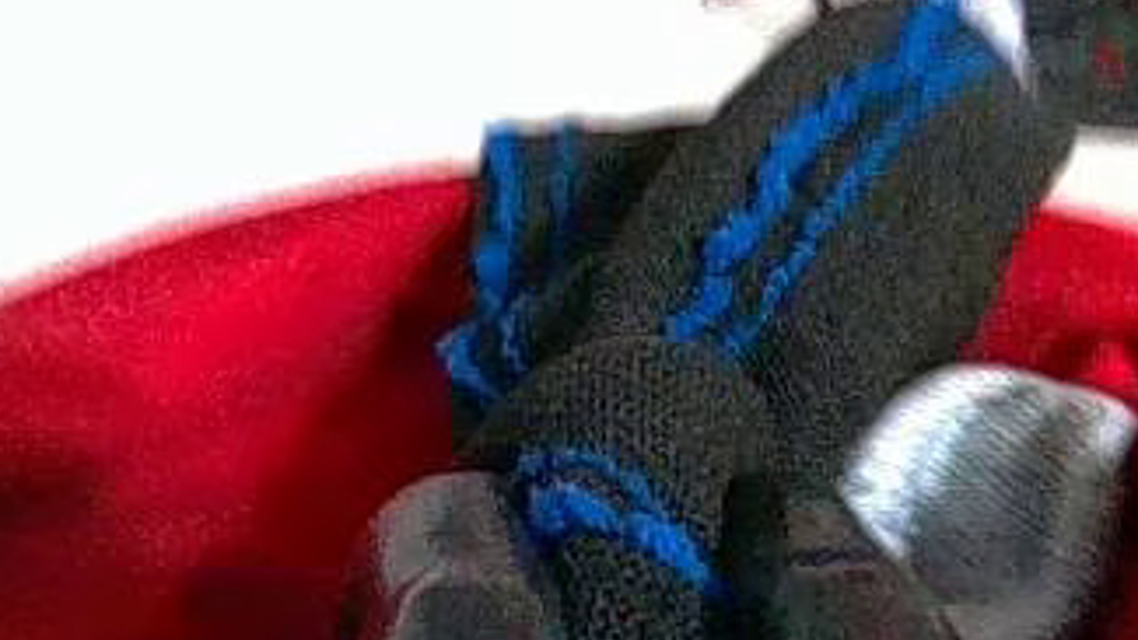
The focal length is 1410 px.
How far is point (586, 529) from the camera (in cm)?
8.2
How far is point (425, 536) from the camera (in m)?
0.080
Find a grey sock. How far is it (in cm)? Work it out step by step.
Pixel: (985, 508)
Edge pixels: (920, 382), (1099, 588)
Apparent span = √((1099 - 920)² + (588 - 382)²) = 273 px
Real span ≈ 2.2 cm
Depth = focal length · real span / apparent span = 1410 · 2.2 / 273 = 11.4 cm
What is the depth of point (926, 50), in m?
0.125
